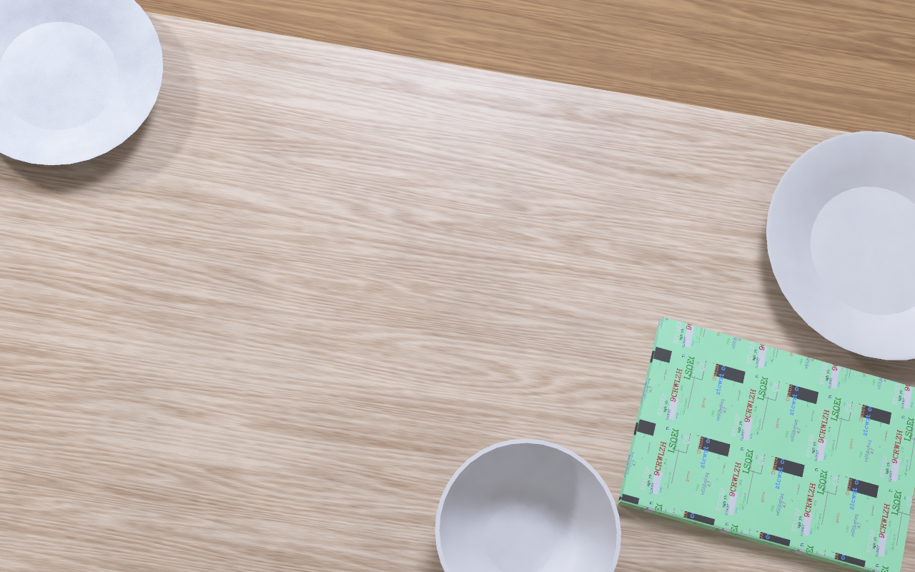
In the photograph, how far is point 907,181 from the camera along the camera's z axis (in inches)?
49.72

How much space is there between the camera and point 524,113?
1253mm

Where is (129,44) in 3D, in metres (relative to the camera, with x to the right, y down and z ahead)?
(-0.245, -0.180, 1.221)

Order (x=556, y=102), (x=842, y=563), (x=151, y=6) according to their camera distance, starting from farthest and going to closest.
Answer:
1. (x=151, y=6)
2. (x=556, y=102)
3. (x=842, y=563)

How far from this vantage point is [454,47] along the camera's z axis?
1966 millimetres

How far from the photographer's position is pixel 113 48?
122.5 cm

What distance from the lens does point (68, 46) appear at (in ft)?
4.01

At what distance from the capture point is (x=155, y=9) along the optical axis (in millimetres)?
1936

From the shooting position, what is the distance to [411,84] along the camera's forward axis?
1.25 m

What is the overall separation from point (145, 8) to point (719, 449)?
103.8cm

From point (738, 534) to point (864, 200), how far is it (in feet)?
0.93

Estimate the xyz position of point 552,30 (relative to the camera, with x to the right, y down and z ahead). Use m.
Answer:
(0.116, -0.310, 1.987)

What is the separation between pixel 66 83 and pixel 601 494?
49.5 centimetres

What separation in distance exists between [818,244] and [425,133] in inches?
12.21

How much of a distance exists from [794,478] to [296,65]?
48.1 cm

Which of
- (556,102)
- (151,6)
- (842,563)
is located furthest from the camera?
(151,6)

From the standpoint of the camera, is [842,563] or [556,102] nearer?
[842,563]

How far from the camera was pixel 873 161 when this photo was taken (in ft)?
4.14

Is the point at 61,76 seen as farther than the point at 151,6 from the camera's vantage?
No

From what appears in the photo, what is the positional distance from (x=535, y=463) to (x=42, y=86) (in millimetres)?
457

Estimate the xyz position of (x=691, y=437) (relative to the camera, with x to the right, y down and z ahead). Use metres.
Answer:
(0.169, 0.109, 1.181)

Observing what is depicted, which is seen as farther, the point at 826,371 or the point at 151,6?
the point at 151,6

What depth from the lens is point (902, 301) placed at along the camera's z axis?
1239 mm
